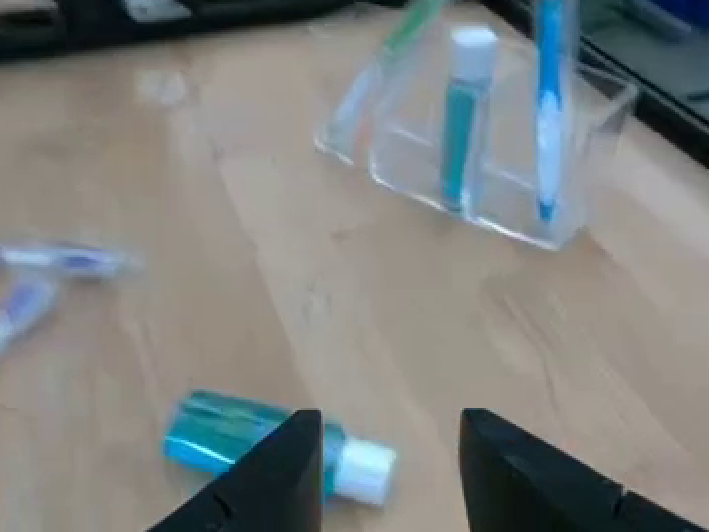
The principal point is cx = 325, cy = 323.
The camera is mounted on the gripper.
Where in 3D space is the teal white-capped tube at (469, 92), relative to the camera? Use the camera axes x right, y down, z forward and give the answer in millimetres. (74, -121, 336)
